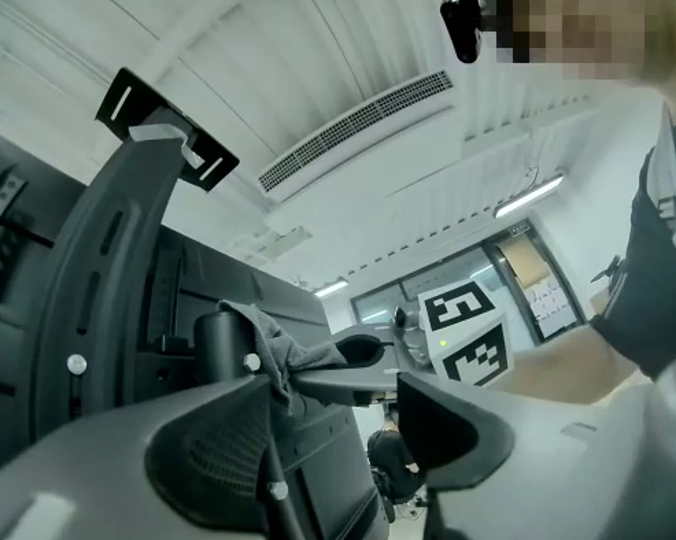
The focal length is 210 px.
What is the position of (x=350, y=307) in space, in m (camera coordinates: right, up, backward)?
(0.236, -0.718, -3.879)

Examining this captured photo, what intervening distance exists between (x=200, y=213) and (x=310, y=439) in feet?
6.564

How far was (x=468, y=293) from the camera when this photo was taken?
0.541ft

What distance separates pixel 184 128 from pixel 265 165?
56.15 inches

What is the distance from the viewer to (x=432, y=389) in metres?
0.065

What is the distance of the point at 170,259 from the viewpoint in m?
0.221

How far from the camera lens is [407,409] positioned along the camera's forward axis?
0.245 feet

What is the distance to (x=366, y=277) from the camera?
373.4cm

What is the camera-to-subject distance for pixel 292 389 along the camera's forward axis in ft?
0.560

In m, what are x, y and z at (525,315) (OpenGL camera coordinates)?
(2.986, -0.707, -2.586)

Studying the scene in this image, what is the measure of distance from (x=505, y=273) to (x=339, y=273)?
9.480 feet

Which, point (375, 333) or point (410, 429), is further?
point (375, 333)

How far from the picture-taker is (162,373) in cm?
11.7

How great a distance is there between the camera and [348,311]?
3841 mm

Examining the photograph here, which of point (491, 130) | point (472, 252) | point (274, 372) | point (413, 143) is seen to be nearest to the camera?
point (274, 372)

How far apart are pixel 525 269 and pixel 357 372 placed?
13.344 feet

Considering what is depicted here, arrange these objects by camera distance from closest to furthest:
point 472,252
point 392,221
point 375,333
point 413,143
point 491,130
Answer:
point 375,333, point 413,143, point 491,130, point 392,221, point 472,252

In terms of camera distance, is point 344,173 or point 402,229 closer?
point 344,173

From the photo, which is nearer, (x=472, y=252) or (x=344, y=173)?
(x=344, y=173)

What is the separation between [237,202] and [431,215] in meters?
2.453

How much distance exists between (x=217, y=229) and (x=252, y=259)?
650mm

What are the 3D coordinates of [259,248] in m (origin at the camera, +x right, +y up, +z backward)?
(-0.947, 0.262, -2.413)

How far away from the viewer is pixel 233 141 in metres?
1.219
